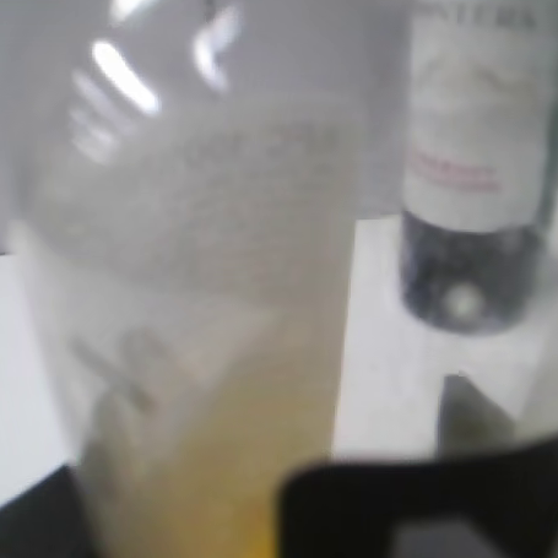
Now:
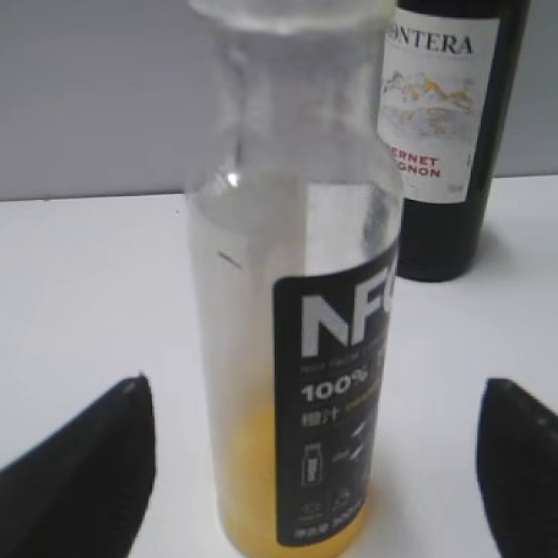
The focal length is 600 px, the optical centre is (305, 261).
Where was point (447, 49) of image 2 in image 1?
[502, 24]
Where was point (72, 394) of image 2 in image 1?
hidden
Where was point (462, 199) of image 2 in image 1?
[525, 221]
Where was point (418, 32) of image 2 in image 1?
[462, 5]
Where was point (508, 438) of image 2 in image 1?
on the gripper
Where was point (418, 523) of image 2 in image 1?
out of view
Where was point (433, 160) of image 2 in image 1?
[485, 172]
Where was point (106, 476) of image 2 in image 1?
on the gripper
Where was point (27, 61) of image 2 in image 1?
out of view
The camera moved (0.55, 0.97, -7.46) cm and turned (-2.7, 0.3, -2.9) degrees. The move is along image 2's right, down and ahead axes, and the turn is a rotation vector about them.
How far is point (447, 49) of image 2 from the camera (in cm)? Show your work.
Same point in image 1: (502, 24)
Lens distortion: small
Without the rotation = (502, 24) rotated by (2.7, -0.3, 2.9) degrees = (515, 2)
Parallax in x = 515 - 447 = 68 px
Pixels from centre = 515 - 305 = 210 px
Depth = (focal length * move right - pixels from centre * move ahead) / parallax = (600 * 0.55 - 210 * (-7.46)) / 68 = (330 - (-1566.6)) / 68 = 1896.6 / 68 = 27.9 cm
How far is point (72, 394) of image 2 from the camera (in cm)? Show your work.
Same point in image 1: hidden, so can't triangulate
Depth ≈ 27.5 cm
